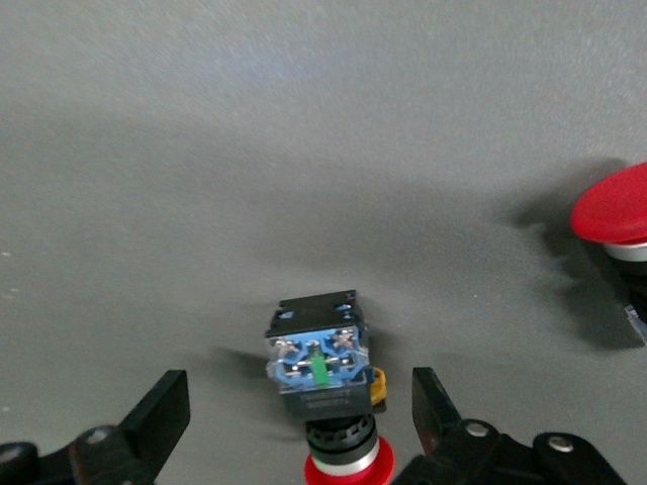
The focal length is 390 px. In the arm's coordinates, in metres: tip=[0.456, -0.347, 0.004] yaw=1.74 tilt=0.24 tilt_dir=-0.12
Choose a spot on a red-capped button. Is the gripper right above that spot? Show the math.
Red-capped button: pixel (320, 378)
Spot straight below the gripper: (302, 394)
Offset right in the picture ≈ 0.010 m
Offset up in the picture ≈ 0.023 m
Picture right, in the arm's axes = (cos(yaw), sin(yaw)) = (cos(1.74), sin(1.74)) = (-0.168, 0.986)
Picture up, in the arm's axes = (-sin(yaw), cos(yaw)) = (-0.986, -0.168)
Move = offset right × picture right + offset up × picture up = 0.010 × (-0.168, 0.986) + 0.023 × (-0.986, -0.168) = (-0.024, 0.006) m
New position = tip + move = (0.456, -0.347) + (-0.024, 0.006) = (0.432, -0.341) m
Length of the move = √((-0.024)² + 0.006²) = 0.025 m
Lined up (within 0.02 m)? 0.025 ≥ 0.02, so no
